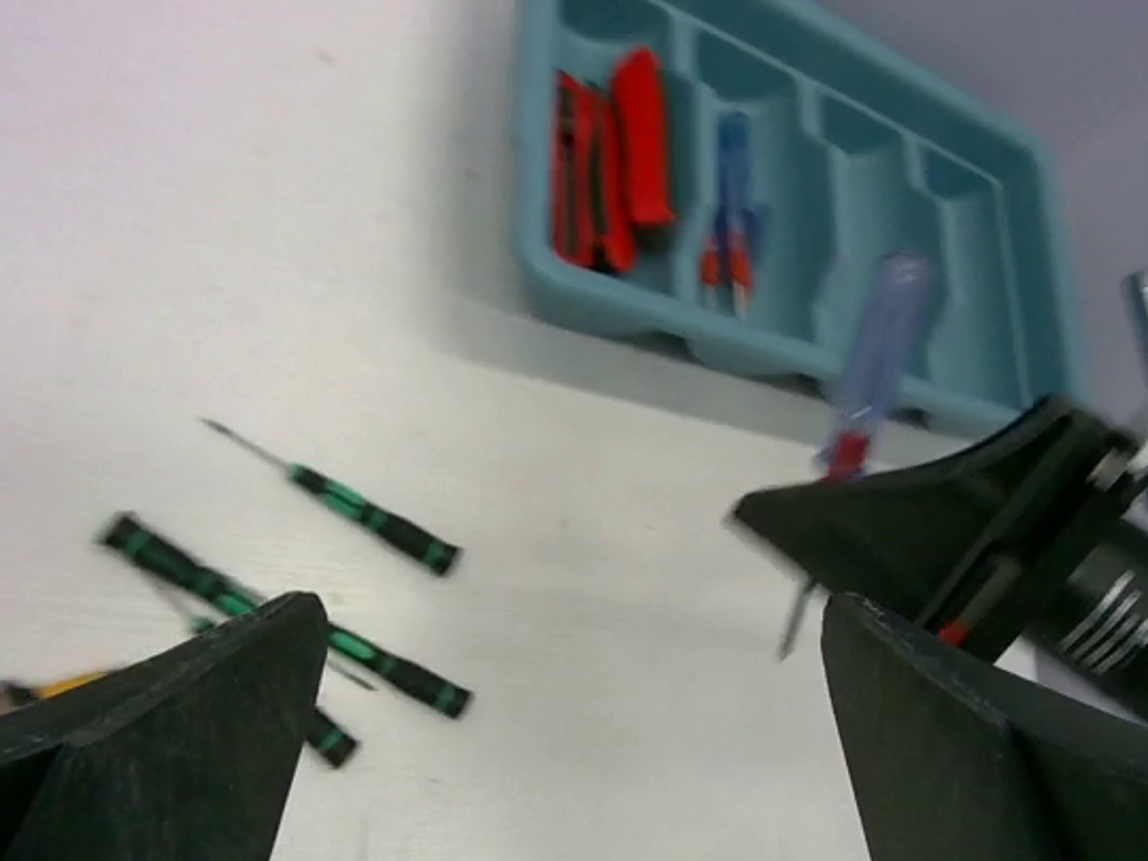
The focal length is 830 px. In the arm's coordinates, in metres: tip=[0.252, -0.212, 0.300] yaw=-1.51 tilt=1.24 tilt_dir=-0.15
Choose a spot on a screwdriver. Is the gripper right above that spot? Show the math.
Screwdriver: at (394, 530)
Spot straight below the gripper: (271, 712)
Gap right in the picture ~ 0.051 m
Gap up in the picture ~ 0.096 m
Picture right, in the arm's axes = (cos(yaw), sin(yaw)) = (cos(-1.51), sin(-1.51)) = (0.061, -0.998)
Picture up, in the arm's axes = (-sin(yaw), cos(yaw)) = (0.998, 0.061)
Move = gap right * picture right + gap up * picture up = 0.051 * (0.061, -0.998) + 0.096 * (0.998, 0.061) = (0.099, -0.045) m
Goal = tip + move = (0.252, -0.212) + (0.099, -0.045) = (0.351, -0.257) m
Length of the move = sqrt(0.099**2 + (-0.045)**2) = 0.109 m
Lined up (within 0.02 m)? 0.109 >= 0.02, so no
